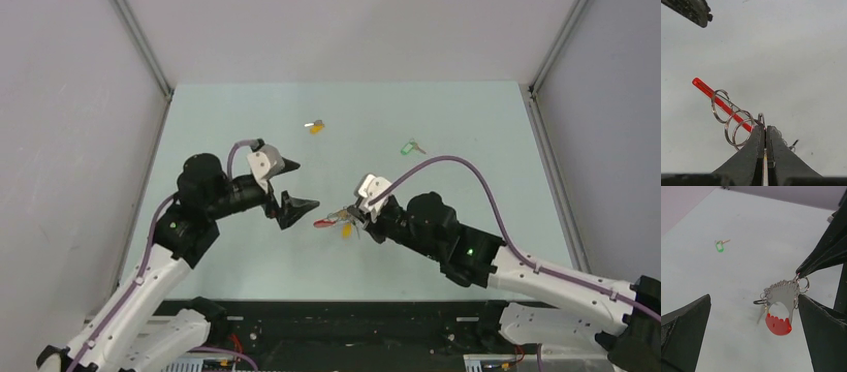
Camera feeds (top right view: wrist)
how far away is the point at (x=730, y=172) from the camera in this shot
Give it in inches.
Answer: 3.1 in.
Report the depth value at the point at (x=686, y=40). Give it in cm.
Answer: I'd estimate 45.5 cm.
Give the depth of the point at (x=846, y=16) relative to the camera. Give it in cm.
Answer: I'd say 55.4 cm.
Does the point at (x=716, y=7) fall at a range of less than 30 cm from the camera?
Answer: No.
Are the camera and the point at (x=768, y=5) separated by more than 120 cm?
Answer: No.
